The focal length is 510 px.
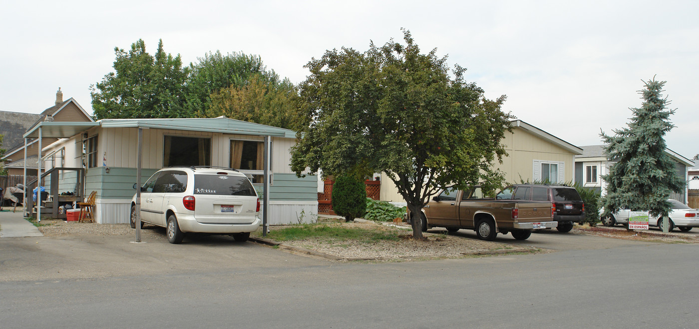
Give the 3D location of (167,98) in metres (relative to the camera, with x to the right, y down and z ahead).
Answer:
(-12.81, -4.67, 35.94)

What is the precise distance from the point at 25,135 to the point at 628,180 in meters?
20.4

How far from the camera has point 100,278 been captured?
7.55 meters

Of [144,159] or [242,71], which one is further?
[242,71]

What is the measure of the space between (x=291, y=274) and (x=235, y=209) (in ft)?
12.0

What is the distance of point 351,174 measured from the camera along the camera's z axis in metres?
12.5

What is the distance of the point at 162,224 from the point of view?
478 inches

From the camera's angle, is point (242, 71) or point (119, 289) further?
point (242, 71)

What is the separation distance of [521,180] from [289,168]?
9.21 m

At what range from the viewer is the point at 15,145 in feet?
119

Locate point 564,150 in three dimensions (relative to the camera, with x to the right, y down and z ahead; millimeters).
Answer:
(10879, -708, 25844)

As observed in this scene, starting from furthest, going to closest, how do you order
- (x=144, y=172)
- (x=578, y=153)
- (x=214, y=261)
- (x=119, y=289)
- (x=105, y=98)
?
(x=105, y=98), (x=578, y=153), (x=144, y=172), (x=214, y=261), (x=119, y=289)

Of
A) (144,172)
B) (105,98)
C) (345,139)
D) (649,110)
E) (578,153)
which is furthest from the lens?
(105,98)

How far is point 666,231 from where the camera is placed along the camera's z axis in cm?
1884

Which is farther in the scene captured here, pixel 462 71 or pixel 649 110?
pixel 649 110

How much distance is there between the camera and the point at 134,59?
37438 mm

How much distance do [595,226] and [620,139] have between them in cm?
423

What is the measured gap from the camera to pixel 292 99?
43.0 feet

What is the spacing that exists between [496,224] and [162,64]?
101ft

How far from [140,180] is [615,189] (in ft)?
54.3

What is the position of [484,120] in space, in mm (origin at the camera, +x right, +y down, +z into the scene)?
(3250, -1057, 12289)

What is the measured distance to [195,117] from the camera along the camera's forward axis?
114 feet

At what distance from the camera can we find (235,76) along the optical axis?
38062 millimetres
